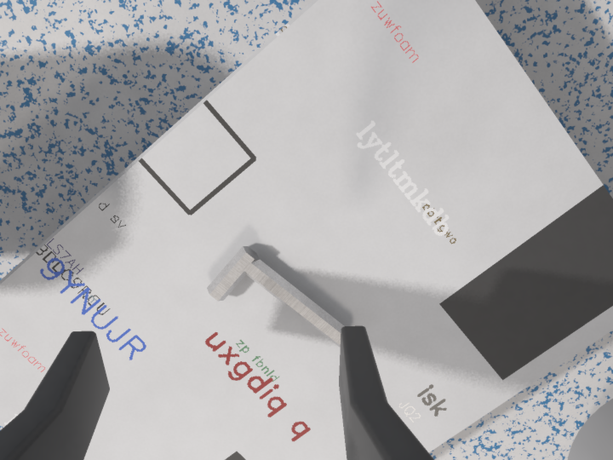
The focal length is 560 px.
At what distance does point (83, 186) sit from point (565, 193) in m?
0.169

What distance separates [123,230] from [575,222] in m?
0.144

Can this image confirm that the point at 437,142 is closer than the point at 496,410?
Yes

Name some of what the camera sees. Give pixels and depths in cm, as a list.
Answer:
- hex key [276,288]: 17.6 cm
- book [352,210]: 17.5 cm

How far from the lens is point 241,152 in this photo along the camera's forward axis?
0.170 meters

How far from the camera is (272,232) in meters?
0.177

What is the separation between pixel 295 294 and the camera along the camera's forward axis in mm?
178

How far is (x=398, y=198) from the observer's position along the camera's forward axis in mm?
174

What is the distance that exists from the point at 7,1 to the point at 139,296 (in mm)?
111

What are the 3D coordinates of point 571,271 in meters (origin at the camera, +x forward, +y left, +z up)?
(0.181, -0.086, -0.013)

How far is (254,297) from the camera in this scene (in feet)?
0.602

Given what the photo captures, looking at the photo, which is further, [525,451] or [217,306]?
[525,451]

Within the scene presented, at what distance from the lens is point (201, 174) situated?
6.76 inches

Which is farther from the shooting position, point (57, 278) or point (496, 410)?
point (496, 410)

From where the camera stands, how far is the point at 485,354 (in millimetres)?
190

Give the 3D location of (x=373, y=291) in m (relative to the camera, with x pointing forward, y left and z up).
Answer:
(0.183, -0.022, -0.020)

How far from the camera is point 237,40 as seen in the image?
19.4 cm

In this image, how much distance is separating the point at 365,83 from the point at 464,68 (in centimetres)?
2.9
